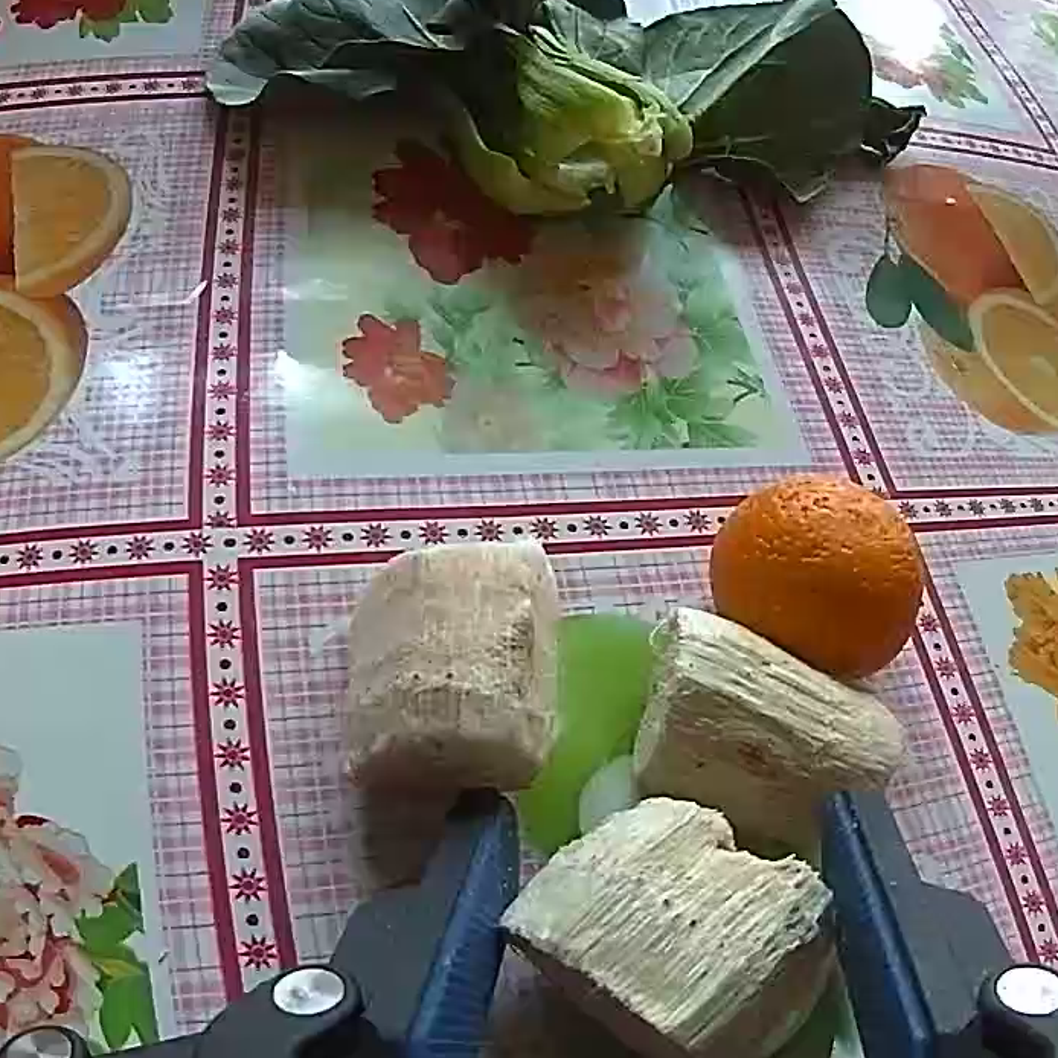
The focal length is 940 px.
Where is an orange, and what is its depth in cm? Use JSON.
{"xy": [819, 566], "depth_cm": 14.0}
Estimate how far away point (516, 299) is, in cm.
18.1
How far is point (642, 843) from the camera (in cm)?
10.7
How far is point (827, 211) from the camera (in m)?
0.23
